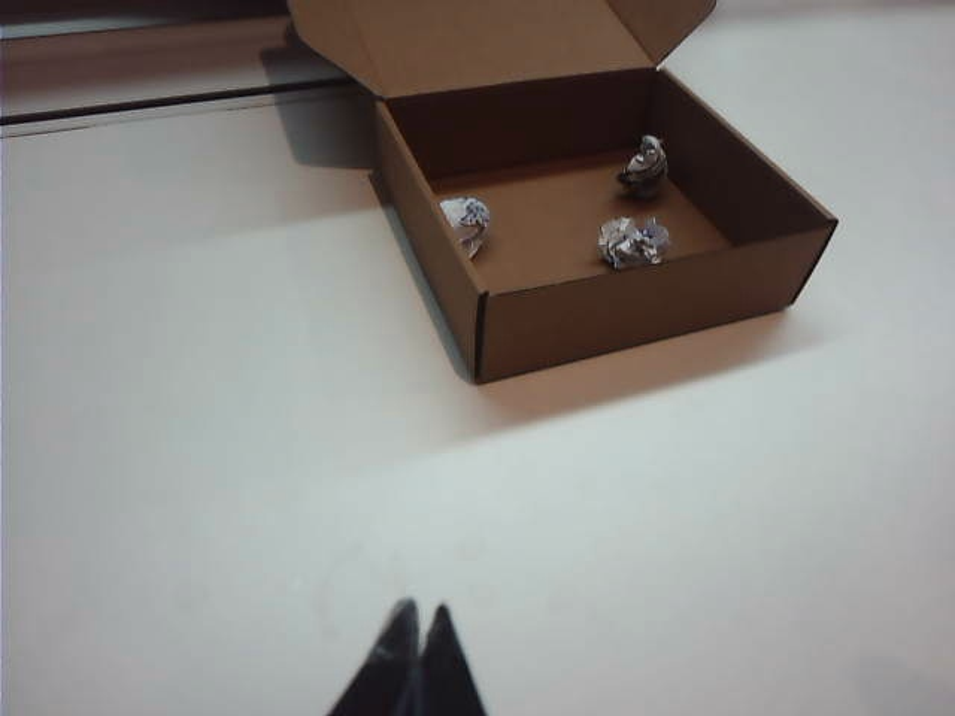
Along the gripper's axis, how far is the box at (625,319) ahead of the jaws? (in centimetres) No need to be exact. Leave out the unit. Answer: 26
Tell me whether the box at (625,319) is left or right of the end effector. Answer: right
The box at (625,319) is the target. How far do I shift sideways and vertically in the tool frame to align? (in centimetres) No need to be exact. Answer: right by 8, down by 7
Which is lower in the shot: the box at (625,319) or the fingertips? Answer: the fingertips
